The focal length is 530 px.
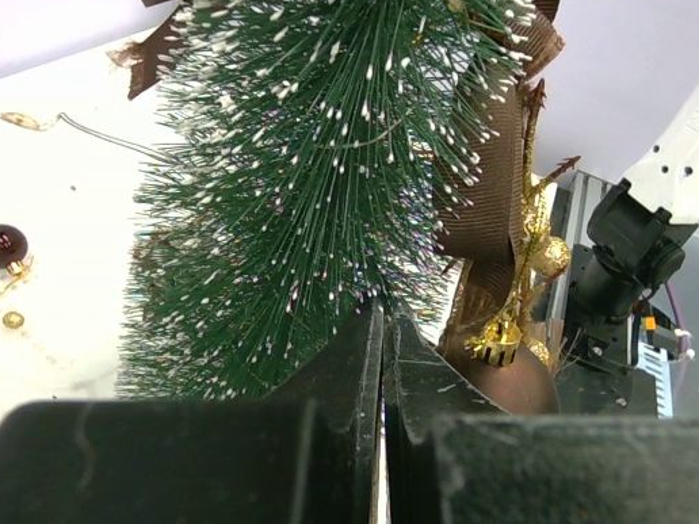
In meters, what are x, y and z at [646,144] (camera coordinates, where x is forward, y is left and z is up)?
(0.749, -0.439, 0.174)

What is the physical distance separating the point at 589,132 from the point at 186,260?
76.5 centimetres

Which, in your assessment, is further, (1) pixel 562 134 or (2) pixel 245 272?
(1) pixel 562 134

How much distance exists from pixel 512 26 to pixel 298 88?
5.6 centimetres

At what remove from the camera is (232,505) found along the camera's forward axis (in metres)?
0.031

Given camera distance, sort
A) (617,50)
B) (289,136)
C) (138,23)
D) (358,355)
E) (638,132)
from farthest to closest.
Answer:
1. (138,23)
2. (638,132)
3. (617,50)
4. (289,136)
5. (358,355)

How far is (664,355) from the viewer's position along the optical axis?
0.548m

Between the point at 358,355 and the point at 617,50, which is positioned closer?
the point at 358,355

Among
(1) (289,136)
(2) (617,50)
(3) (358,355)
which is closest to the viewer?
(3) (358,355)

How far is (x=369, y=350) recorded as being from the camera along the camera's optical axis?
10.3 cm

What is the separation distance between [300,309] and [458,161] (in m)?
0.060

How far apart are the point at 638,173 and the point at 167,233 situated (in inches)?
17.69

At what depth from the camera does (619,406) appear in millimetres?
479

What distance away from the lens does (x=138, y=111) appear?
0.688 m

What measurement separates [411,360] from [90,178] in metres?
0.565

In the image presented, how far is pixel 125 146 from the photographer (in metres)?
0.626

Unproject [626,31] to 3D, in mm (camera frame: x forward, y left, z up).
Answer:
(664, -366, 304)

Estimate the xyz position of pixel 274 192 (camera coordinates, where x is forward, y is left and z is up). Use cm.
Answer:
(14.5, 2.0, 1.9)

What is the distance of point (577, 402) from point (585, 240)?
27.7 centimetres

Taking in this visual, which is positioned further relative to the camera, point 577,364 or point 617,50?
point 617,50

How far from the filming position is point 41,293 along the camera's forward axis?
0.450 metres

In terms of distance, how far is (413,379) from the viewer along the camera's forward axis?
8.9 centimetres

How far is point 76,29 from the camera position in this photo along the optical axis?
774mm
